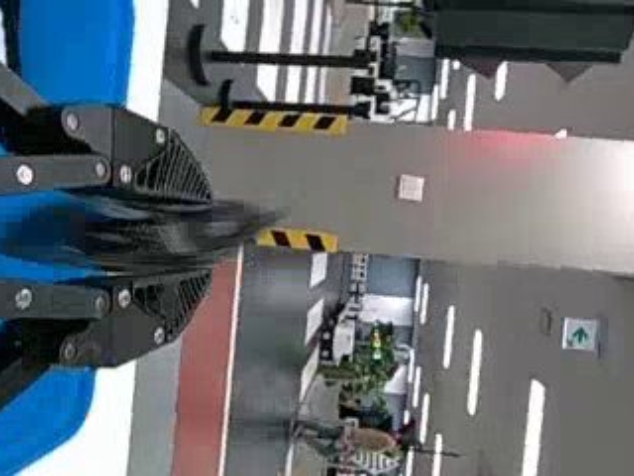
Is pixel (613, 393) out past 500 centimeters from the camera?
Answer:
no
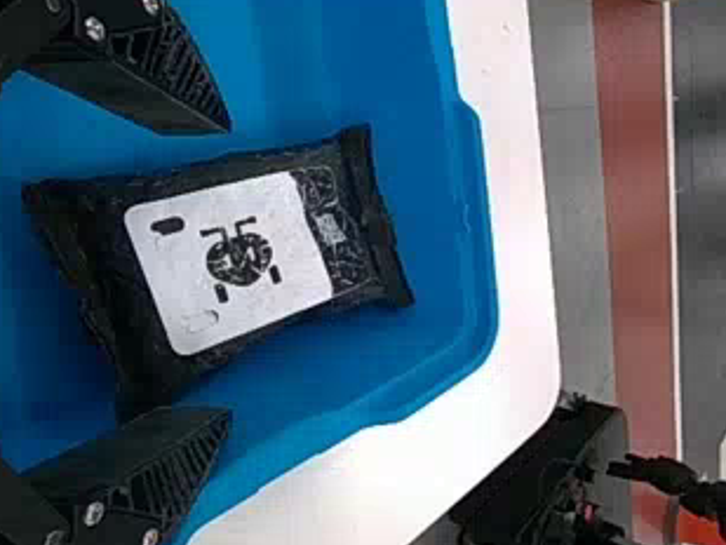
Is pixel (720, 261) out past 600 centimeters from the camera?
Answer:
no
